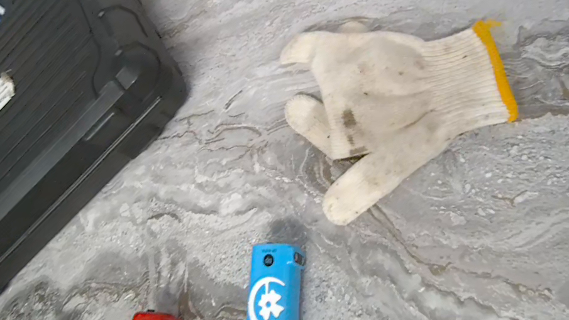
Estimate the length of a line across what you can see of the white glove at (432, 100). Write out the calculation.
Real size ≈ 15.7 cm
Endpoints: (301, 134), (507, 81)
Size in pixels = √((507 - 301)² + (134 - 81)²) = 213 px
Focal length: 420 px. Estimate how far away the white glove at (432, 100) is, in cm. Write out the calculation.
Depth = focal length · real size / size in pixels = 420 · 15.7 / 213 = 31.0 cm
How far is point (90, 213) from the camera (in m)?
0.437
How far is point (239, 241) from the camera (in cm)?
35.2
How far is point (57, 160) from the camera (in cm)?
37.5
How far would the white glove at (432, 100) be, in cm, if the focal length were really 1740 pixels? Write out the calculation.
Depth = focal length · real size / size in pixels = 1740 · 15.7 / 213 = 128.3 cm
